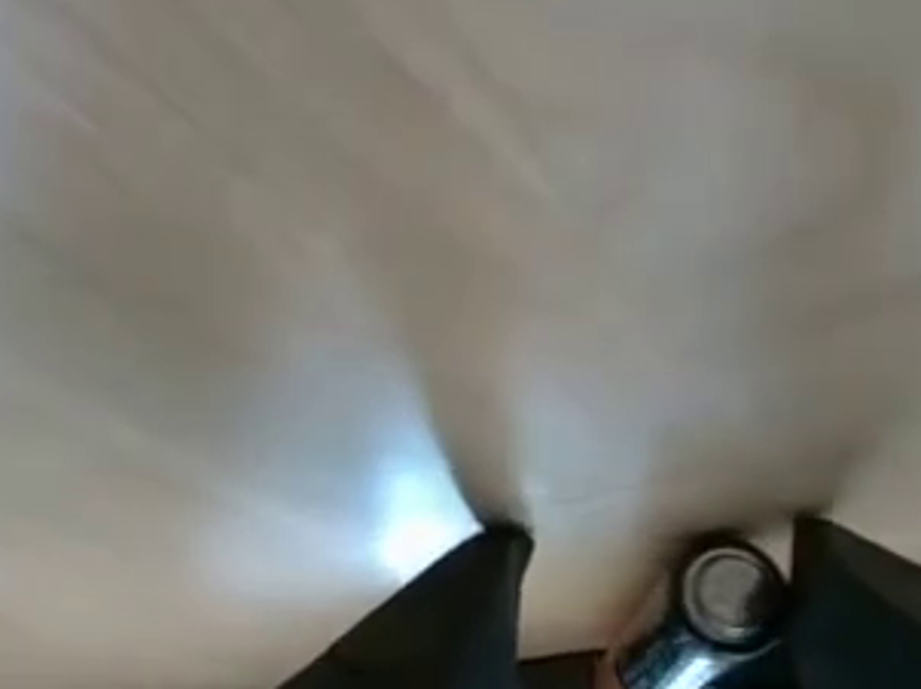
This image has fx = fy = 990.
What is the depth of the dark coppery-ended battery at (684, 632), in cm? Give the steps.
True size ≈ 1.2 cm
Endpoints: (649, 593), (722, 675)
Apparent size = sqrt((722 - 649)^2 + (675 - 593)^2) = 110 px
Depth = focal length * true size / apparent size = 990 * 1.2 / 110 = 10.8 cm
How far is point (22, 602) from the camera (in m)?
0.117
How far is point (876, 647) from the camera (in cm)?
8.0
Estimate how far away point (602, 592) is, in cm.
11.8
